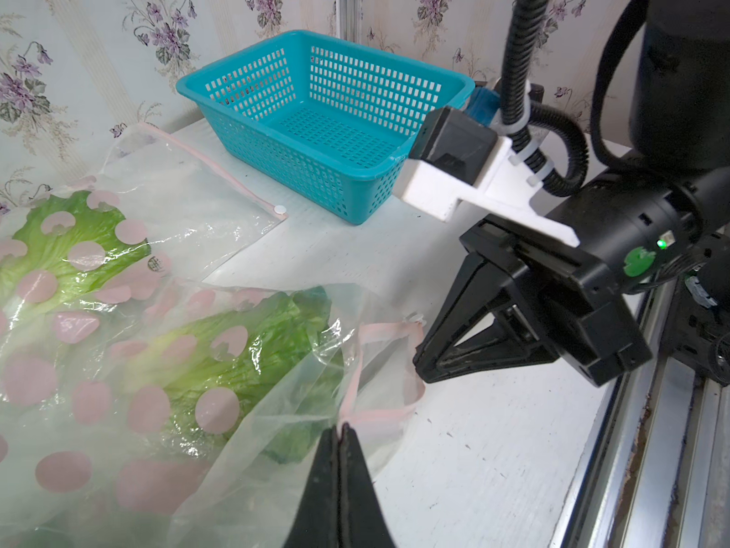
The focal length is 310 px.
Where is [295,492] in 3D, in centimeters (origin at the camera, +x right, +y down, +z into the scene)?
(-4.6, 13.3, 19.8)

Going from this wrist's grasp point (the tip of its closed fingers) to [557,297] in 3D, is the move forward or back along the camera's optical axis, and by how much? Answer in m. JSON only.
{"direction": "forward", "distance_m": 0.063}

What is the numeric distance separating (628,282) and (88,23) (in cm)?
67.0

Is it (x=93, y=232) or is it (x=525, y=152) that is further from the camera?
(x=93, y=232)

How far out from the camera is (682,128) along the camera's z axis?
0.144 meters

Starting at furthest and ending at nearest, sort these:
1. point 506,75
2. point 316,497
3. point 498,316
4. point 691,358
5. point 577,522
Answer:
1. point 691,358
2. point 577,522
3. point 498,316
4. point 506,75
5. point 316,497

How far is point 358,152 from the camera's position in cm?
50.5

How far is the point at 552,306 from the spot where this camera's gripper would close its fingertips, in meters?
0.126

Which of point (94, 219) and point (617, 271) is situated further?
point (94, 219)

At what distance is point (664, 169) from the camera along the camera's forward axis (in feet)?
0.534

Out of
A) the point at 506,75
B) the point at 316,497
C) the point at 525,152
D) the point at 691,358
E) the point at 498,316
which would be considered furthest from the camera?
the point at 691,358

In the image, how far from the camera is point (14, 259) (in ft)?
0.766

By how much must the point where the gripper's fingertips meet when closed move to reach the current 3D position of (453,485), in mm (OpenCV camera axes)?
(77, 108, 158)

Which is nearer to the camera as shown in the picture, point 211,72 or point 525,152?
point 525,152

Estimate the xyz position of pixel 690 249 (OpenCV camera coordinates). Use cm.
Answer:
(15.4, -1.1, 15.9)

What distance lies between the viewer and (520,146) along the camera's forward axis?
145 mm

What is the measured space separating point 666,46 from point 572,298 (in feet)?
0.324

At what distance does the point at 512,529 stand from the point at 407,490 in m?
0.078

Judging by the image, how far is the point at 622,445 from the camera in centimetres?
28.0

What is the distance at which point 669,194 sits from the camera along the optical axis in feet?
0.525

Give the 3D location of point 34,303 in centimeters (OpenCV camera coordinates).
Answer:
(-27.3, 2.3, 23.1)

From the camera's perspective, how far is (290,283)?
0.354 metres

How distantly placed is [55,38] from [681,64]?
646 millimetres

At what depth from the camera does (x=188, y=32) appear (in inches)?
20.19

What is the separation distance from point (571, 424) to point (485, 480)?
0.308 ft

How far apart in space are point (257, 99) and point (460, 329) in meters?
0.518

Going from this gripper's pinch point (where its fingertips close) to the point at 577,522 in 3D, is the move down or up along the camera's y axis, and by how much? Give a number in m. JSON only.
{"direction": "down", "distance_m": 0.126}
